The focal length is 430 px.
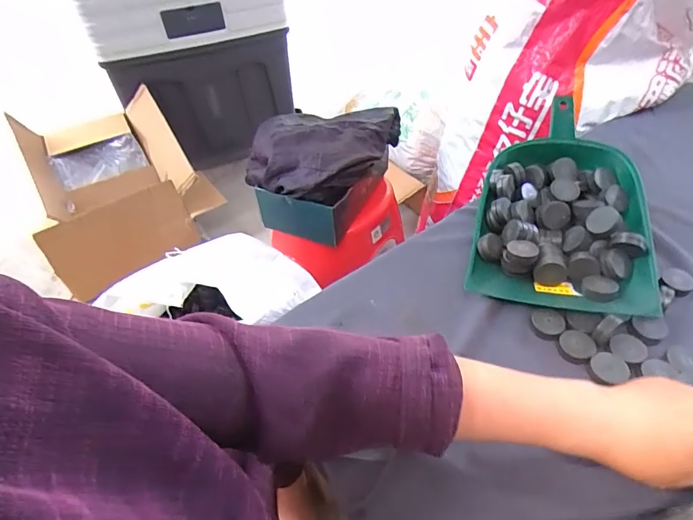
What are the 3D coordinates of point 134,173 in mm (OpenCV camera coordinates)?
(-618, -251, 1248)

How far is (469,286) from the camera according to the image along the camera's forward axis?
0.487 m

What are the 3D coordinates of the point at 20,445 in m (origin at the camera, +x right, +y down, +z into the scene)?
(-0.140, 0.080, 0.185)

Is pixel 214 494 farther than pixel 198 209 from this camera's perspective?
No

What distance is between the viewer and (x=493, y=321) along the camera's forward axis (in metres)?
0.468

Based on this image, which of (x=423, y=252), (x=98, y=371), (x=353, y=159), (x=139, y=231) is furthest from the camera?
(x=139, y=231)

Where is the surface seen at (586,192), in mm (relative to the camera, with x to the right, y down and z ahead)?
(294, -83, 524)

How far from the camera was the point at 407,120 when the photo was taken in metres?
1.298

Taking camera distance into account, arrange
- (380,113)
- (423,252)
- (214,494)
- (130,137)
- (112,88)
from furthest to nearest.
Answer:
(112,88) → (130,137) → (380,113) → (423,252) → (214,494)

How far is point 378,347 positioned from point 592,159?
42.2 centimetres

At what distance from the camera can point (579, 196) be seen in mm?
522

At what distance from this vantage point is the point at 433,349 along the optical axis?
0.318m

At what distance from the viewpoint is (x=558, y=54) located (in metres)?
0.736

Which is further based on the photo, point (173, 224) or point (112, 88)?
point (112, 88)

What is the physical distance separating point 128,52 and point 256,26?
441mm

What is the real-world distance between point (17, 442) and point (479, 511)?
1.011 ft

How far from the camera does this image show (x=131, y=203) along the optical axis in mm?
1181

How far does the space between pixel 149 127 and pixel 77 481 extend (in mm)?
1356

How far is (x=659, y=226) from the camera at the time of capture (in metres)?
0.512

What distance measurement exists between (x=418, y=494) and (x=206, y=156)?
1486 mm

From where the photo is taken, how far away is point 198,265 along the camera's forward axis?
32.41 inches

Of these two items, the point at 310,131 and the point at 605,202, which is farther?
the point at 310,131

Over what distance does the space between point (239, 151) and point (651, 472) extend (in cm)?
155.6
